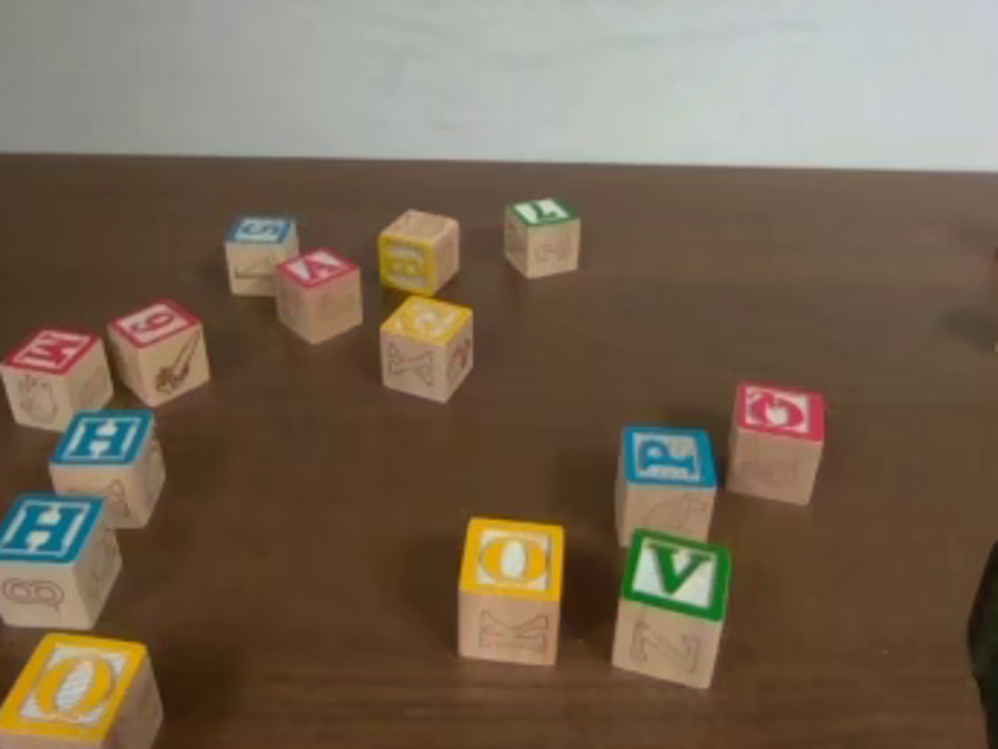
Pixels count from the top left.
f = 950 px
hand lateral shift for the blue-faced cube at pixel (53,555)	Left: 0.121 m.
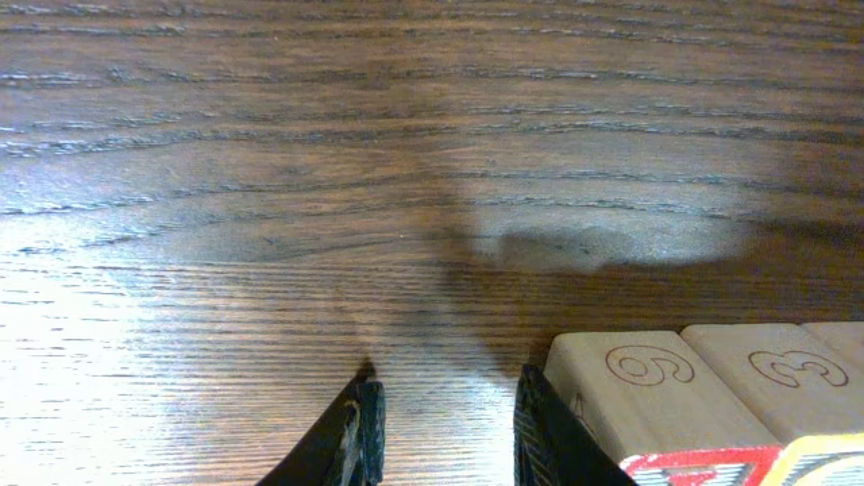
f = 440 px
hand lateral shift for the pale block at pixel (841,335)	Right: 0.095 m.
